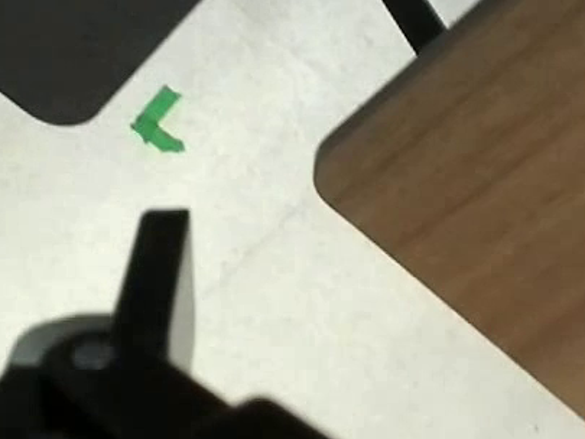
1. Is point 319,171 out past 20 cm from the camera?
yes
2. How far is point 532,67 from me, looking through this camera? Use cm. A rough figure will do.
about 41 cm
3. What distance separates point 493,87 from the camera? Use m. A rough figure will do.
about 0.41 m
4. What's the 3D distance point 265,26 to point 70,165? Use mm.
about 294 mm
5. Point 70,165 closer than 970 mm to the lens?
no
